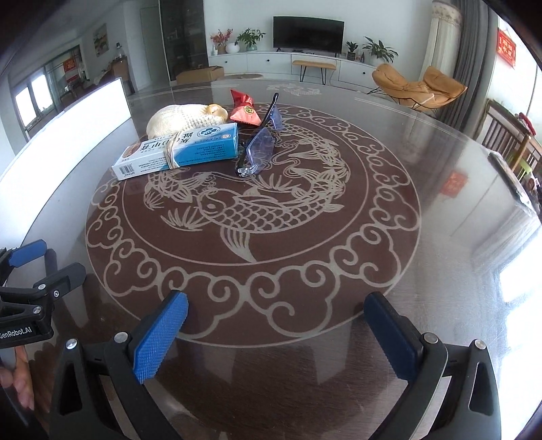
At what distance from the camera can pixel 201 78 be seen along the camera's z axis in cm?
202.0

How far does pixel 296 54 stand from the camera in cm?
180.6

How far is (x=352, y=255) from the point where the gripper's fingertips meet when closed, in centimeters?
5.4

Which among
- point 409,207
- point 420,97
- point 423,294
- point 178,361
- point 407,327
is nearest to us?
point 407,327

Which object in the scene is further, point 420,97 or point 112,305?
point 420,97

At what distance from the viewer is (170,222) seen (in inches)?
5.70

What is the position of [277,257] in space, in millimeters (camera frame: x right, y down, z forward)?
(1, 15, 129)

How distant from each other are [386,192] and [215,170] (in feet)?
0.514

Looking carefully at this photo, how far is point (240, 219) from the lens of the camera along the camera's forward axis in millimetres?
146

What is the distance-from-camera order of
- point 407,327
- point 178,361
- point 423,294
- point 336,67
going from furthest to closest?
point 336,67 > point 423,294 > point 178,361 > point 407,327

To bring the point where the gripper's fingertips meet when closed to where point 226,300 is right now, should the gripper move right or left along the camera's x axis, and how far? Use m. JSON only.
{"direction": "left", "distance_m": 0.029}

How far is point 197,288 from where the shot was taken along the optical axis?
116 mm

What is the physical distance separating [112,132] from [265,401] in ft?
1.521

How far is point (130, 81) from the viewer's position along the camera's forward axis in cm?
243.4

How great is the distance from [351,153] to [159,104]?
1.330 ft

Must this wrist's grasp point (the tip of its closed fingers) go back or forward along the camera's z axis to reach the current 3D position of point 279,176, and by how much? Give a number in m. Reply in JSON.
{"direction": "forward", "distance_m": 0.045}

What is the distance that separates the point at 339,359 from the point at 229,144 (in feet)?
0.601

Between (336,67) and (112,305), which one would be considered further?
(336,67)

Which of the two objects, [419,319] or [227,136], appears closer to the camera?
[419,319]

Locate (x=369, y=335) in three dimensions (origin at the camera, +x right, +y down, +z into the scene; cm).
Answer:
(5.3, 5.8, 9.9)

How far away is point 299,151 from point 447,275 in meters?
0.177

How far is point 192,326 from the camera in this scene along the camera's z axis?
102 millimetres

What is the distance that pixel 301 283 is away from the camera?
0.119 metres

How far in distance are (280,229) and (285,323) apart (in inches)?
2.47

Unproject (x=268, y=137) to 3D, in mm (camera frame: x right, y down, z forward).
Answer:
(-6, -88, 180)

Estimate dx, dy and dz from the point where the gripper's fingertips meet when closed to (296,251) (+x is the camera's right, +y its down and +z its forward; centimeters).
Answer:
(1.3, -2.4, 0.2)

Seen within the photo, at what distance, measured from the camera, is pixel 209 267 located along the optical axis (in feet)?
0.407
